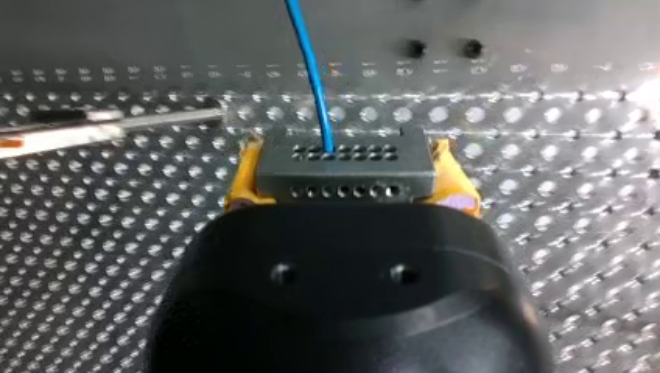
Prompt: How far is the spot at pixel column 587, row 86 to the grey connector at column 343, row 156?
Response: 7.3 inches

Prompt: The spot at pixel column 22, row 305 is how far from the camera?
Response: 15.7 inches

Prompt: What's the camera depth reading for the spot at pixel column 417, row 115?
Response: 10.6 inches

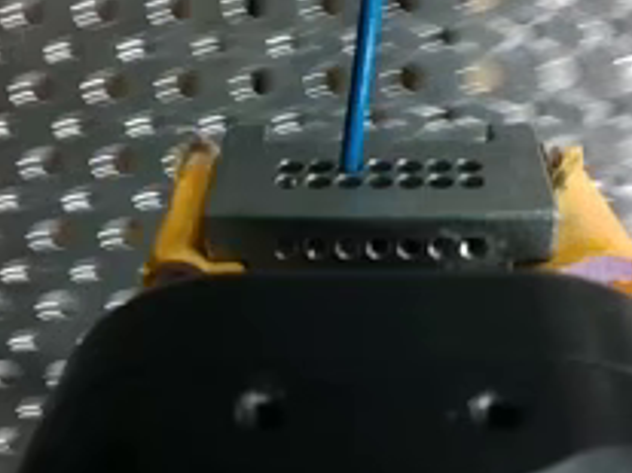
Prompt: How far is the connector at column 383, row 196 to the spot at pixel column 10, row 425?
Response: 7.4 inches

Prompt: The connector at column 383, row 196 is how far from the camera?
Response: 4.6 inches

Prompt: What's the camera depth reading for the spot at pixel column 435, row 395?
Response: 3.0 inches

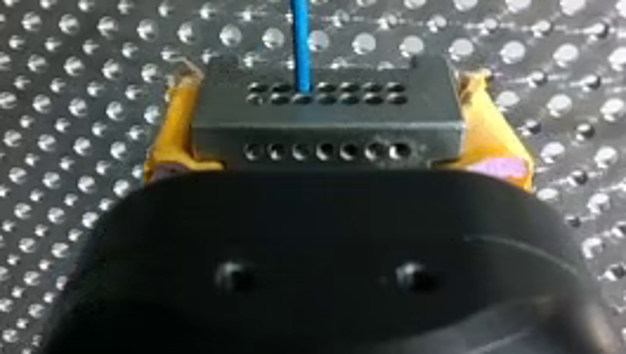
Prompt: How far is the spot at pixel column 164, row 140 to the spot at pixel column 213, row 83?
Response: 0.5 inches

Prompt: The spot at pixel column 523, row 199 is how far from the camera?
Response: 3.4 inches

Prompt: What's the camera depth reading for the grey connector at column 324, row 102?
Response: 4.7 inches

